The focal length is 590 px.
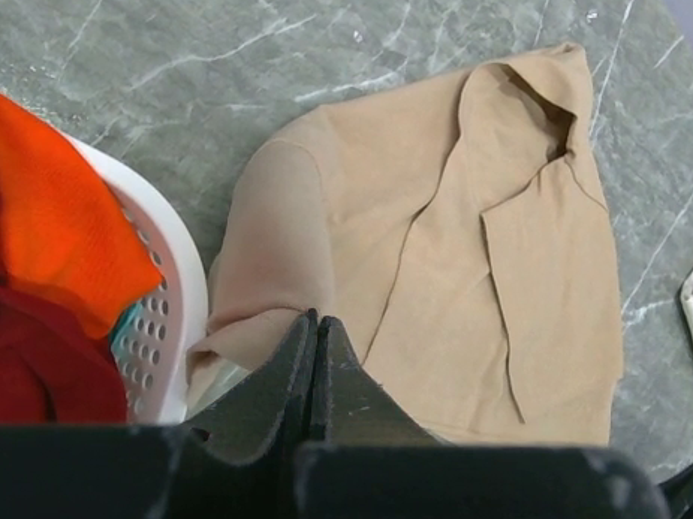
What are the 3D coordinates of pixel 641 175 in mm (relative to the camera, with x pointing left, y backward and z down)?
(-292, -577, -83)

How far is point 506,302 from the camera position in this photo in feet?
1.541

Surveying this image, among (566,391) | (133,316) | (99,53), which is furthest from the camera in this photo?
(566,391)

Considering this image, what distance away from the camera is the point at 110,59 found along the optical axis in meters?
0.313

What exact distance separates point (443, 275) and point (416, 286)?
0.086 ft

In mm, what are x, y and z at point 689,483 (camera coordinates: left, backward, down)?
(-259, -438, 170)

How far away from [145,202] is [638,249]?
0.506 metres

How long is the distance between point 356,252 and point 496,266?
0.122m

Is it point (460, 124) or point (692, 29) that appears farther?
point (692, 29)

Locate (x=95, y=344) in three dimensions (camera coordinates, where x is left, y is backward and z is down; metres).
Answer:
(0.113, -0.261, 0.038)

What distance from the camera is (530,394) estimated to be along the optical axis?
1.627 ft

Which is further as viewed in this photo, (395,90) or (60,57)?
(395,90)

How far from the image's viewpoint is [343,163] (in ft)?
1.263

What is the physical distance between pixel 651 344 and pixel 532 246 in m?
0.238

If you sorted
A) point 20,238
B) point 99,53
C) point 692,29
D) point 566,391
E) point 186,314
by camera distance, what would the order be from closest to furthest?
point 20,238 < point 186,314 < point 99,53 < point 566,391 < point 692,29

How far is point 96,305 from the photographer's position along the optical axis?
0.255 meters

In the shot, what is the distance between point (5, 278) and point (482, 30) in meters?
0.379

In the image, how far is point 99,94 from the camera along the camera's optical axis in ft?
1.023

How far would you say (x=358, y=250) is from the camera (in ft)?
1.320

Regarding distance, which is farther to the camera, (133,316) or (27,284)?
(133,316)

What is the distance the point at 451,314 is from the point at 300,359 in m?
0.356

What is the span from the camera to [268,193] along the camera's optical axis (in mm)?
261

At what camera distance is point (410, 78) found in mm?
419
